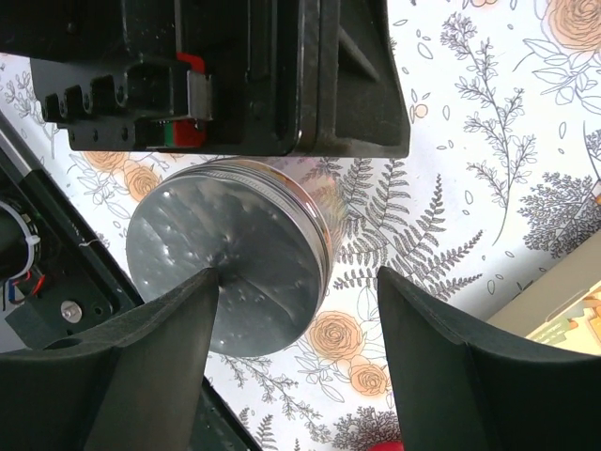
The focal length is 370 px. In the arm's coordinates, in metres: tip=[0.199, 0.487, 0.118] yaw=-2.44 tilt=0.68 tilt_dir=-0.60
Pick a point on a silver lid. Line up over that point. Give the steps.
Silver lid: at (230, 221)
Where the gripper would land: (297, 277)
Offset right in the picture ≈ -0.023 m
Offset up in the picture ≈ 0.024 m
Picture right, in the arm's axes = (cos(yaw), sin(yaw)) = (cos(-2.44), sin(-2.44)) = (-0.764, -0.645)
Picture up, in the arm's axes = (-sin(yaw), cos(yaw)) = (0.645, -0.764)
Move = offset right · picture right + offset up · picture up = -0.023 · (-0.764, -0.645) + 0.024 · (0.645, -0.764) = (0.033, -0.004) m
Target = tip + move = (0.199, 0.487) + (0.033, -0.004) = (0.232, 0.483) m
Length of the move = √(0.033² + (-0.004)²) = 0.033 m
Lined up before moving (within 0.02 m)? 0.033 ≥ 0.02, so no
